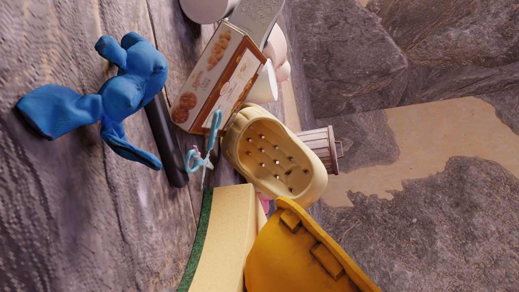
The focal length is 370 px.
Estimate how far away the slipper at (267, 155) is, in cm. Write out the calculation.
Edge pixels: (232, 122), (319, 198)
True span across the view ≈ 18.1 cm
Span in pixels = √((319 − 232)² + (198 − 122)²) = 116 px
Distance = focal length × true span ÷ span in pixels = 370 × 18.1 ÷ 116 = 57.7 cm
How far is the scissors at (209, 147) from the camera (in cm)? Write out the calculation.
Edge pixels: (221, 111), (187, 173)
True span across the view ≈ 9.8 cm
Span in pixels = √((221 − 187)² + (173 − 111)²) = 71 px
Distance = focal length × true span ÷ span in pixels = 370 × 9.8 ÷ 71 = 51.1 cm
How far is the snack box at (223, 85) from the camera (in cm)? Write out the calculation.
Edge pixels: (247, 34), (190, 133)
True span across the view ≈ 16.1 cm
Span in pixels = √((247 − 190)² + (133 − 34)²) = 114 px
Distance = focal length × true span ÷ span in pixels = 370 × 16.1 ÷ 114 = 52.3 cm
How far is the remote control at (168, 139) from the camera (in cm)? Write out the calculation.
Edge pixels: (152, 98), (181, 188)
True span across the view ≈ 11.4 cm
Span in pixels = √((181 − 152)² + (188 − 98)²) = 95 px
Distance = focal length × true span ÷ span in pixels = 370 × 11.4 ÷ 95 = 44.4 cm
